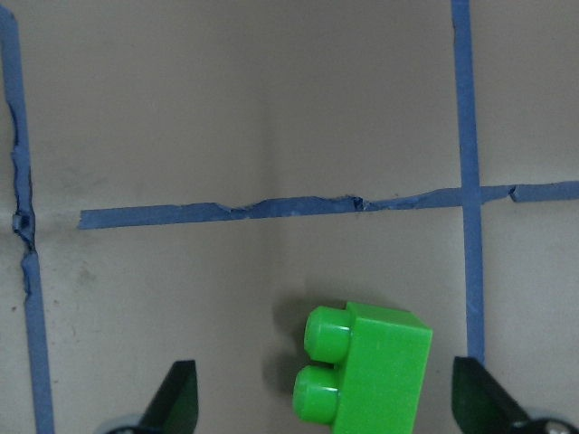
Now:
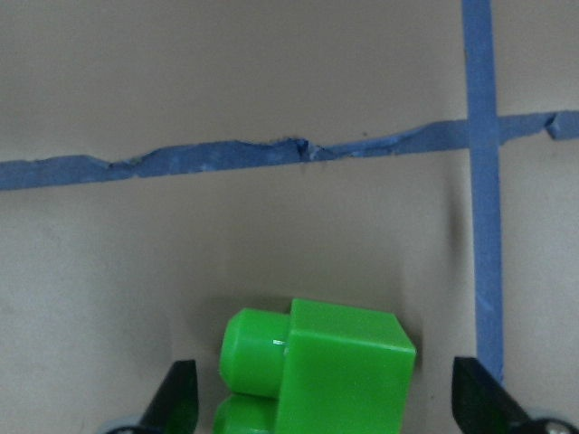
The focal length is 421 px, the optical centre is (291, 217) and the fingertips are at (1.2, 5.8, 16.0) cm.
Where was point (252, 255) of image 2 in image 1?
[321, 271]
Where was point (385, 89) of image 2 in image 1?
[410, 167]
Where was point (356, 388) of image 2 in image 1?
[394, 357]
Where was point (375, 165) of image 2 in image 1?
[403, 215]
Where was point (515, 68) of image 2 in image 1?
[490, 157]
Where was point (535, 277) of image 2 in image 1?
[504, 289]
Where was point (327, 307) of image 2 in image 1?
[371, 307]
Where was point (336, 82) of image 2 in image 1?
[379, 161]
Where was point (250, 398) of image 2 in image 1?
[322, 366]
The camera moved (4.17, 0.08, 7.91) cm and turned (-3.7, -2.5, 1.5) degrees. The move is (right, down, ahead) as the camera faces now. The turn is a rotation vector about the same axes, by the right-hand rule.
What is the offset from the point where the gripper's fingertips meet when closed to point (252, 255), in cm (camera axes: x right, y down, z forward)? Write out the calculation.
In image 1: (321, 271)
Lens distortion: small
With the camera's turn undone = (321, 271) rotated by (3.7, 2.5, -1.5) degrees = (340, 243)
Parallax in x = 340 - 252 = 88 px
Pixels from centre = 340 - 291 = 49 px
Depth = (focal length · move right - pixels from centre · move ahead) / parallax = (421 · 4.17 - 49 · 7.91) / 88 = (1755.57 - 387.59) / 88 = 1367.98 / 88 = 15.5 cm
Right of the camera = (x - centre x) · depth / focal length = (252 - 291) · 15.5 / 421 = -1.4 cm
Down from the camera = (y - centre y) · depth / focal length = (255 - 217) · 15.5 / 421 = 1.4 cm
From the fingertips = (right, down, depth) - fingertips = (-1.4, 1.4, 15.5) - (1.2, 5.8, 16.0) = (-2.6, -4.4, -0.5) cm
Between the fingers? no
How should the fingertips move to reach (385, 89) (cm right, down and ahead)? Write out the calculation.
In image 1: (410, 167)
Lens distortion: small
With the camera's turn undone = (410, 167) rotated by (3.7, 2.5, -1.5) degrees = (430, 135)
Parallax in y = 135 - 89 = 46 px
Pixels from centre = 135 - 217 = -82 px
Depth = (focal length · move down - pixels from centre · move ahead) / parallax = (421 · 0.08 - (-82) · 7.91) / 46 = (33.68 - (-648.62)) / 46 = 682.3 / 46 = 14.8 cm
Right of the camera = (x - centre x) · depth / focal length = (385 - 291) · 14.8 / 421 = 3.3 cm
Down from the camera = (y - centre y) · depth / focal length = (89 - 217) · 14.8 / 421 = -4.5 cm
From the fingertips = (right, down, depth) - fingertips = (3.3, -4.5, 14.8) - (1.2, 5.8, 16.0) = (2.1, -10.3, -1.2) cm
Between the fingers? no
